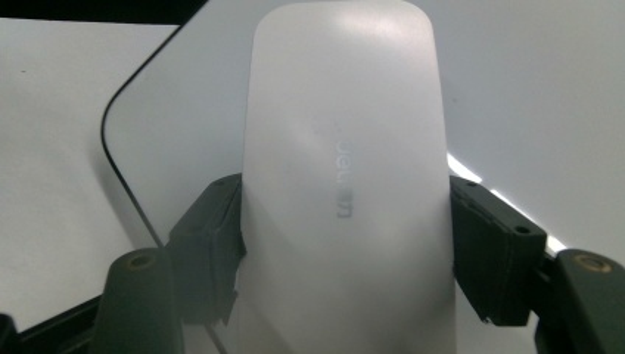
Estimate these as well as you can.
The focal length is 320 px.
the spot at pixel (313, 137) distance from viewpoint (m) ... 0.09
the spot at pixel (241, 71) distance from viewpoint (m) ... 0.18
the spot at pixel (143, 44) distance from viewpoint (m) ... 0.33
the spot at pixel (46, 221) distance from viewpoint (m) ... 0.19
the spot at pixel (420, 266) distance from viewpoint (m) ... 0.08
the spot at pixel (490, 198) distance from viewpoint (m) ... 0.08
